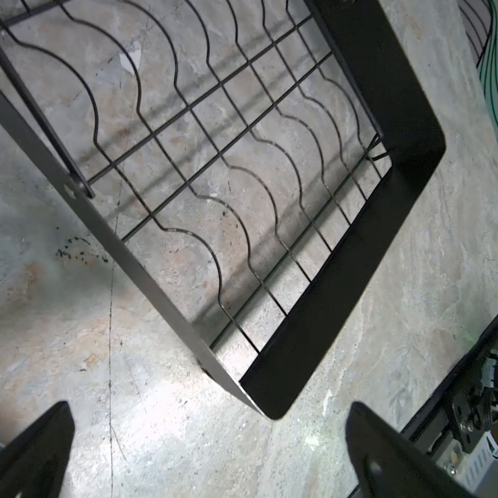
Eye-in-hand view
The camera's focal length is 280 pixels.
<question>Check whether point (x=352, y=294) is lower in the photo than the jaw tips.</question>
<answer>no</answer>
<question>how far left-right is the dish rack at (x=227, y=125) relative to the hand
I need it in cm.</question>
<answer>1.5 cm to the right</answer>
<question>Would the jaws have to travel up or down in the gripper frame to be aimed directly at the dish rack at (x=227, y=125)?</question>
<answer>up</answer>
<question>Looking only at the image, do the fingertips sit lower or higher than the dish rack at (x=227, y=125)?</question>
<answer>lower</answer>
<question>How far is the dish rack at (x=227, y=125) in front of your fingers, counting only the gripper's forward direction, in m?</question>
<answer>0.182 m</answer>
